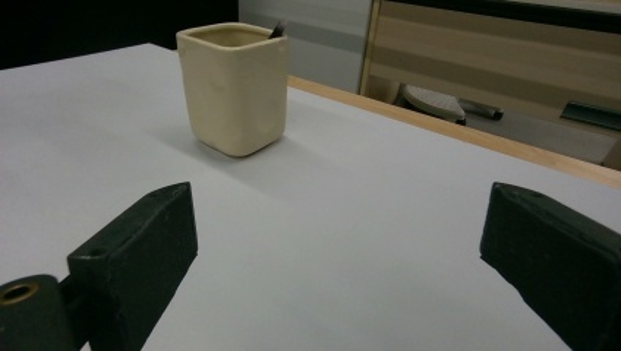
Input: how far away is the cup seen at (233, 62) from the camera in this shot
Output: 25.3 cm.
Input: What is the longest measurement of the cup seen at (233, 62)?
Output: 13.4 cm.
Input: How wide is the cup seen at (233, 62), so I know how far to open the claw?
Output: 9.5 cm.
